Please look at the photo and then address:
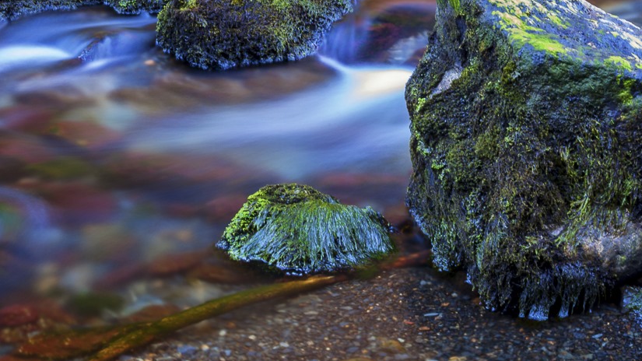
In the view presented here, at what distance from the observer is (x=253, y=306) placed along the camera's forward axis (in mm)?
5394

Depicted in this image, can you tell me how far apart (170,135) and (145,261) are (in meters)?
2.01

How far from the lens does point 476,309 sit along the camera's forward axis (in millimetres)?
5160

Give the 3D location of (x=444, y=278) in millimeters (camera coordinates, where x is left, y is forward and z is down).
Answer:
(-677, 5494, 536)

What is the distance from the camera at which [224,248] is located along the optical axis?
19.9 feet

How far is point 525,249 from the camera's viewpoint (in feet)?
16.4

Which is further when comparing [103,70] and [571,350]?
[103,70]

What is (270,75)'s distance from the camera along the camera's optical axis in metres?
8.91

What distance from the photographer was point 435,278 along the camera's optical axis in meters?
5.51

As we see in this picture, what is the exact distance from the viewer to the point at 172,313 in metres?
5.41

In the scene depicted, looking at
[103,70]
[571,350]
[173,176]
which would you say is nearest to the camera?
[571,350]

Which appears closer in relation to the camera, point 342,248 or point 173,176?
point 342,248

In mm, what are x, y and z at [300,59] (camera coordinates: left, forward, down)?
(175, 9181, -1096)

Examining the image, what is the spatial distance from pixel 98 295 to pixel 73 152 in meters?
2.12

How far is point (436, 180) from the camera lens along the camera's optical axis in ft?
18.8

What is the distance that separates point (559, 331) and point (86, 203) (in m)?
3.32

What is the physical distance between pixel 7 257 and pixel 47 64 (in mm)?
3446

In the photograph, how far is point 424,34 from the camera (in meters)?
9.63

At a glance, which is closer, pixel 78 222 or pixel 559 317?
pixel 559 317

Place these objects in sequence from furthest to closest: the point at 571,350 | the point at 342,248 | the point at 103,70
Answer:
the point at 103,70, the point at 342,248, the point at 571,350

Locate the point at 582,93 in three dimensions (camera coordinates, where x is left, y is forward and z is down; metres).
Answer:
(-1.34, 5.09, -0.45)

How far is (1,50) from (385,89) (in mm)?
3514

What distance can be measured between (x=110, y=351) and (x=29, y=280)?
103cm
